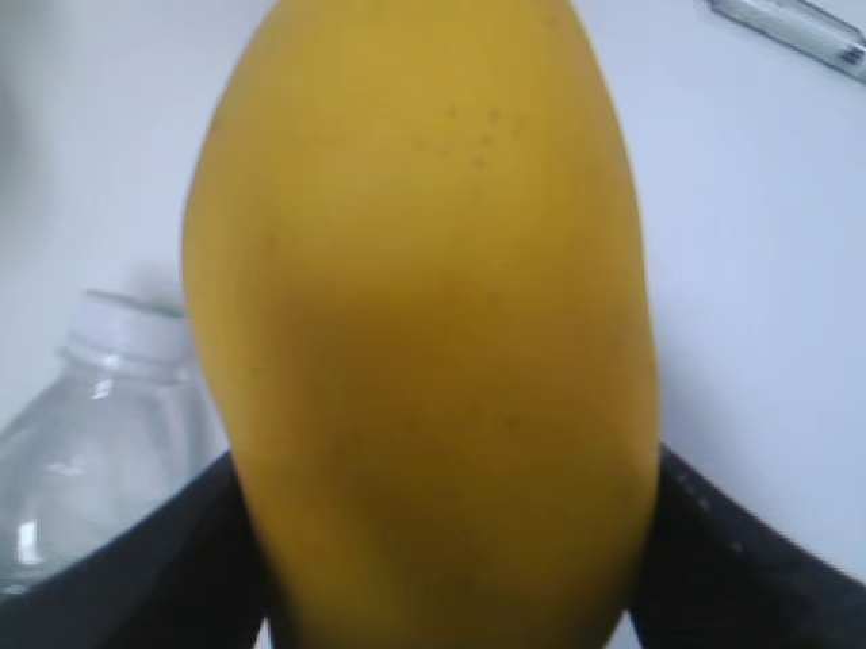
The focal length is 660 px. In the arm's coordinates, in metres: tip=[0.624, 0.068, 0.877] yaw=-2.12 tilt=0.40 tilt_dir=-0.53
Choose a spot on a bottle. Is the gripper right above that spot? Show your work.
Bottle: pixel (95, 453)
Spot straight below the gripper: (448, 496)
Offset right in the image: about -0.114 m
Offset up in the image: about -0.012 m, after correcting for the viewing angle (in raw pixels, the point is above the landing spot)
Image right, in the arm's axes = (cos(yaw), sin(yaw)) = (cos(-2.12), sin(-2.12)) = (-0.522, -0.853)
Image up, in the arm's axes = (-sin(yaw), cos(yaw)) = (0.853, -0.522)
Move = offset right * image right + offset up * image up = -0.114 * (-0.522, -0.853) + (-0.012) * (0.853, -0.522) = (0.049, 0.104) m
New position = tip + move = (0.624, 0.068) + (0.049, 0.104) = (0.673, 0.172) m
Distance to move = sqrt(0.049^2 + 0.104^2) = 0.115 m
Lined up (within 0.02 m)? 0.115 >= 0.02, so no
